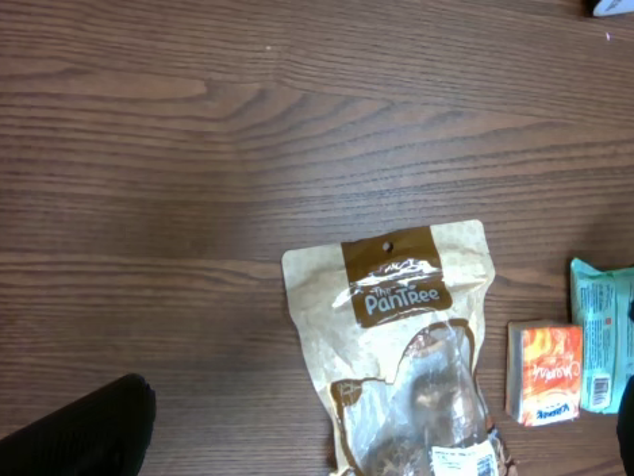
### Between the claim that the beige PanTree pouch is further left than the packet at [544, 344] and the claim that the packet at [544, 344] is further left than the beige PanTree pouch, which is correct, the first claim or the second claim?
the first claim

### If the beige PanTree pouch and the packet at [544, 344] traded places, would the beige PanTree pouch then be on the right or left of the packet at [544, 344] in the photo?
right

